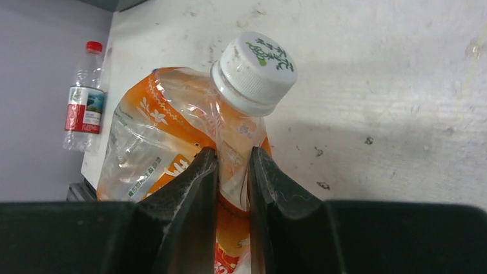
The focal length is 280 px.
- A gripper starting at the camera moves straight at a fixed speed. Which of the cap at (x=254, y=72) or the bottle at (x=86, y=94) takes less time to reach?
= the cap
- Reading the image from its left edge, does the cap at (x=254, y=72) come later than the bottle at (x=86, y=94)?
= yes
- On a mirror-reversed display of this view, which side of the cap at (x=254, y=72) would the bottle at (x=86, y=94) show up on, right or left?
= right
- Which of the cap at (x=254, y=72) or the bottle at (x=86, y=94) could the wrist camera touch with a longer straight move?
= the bottle
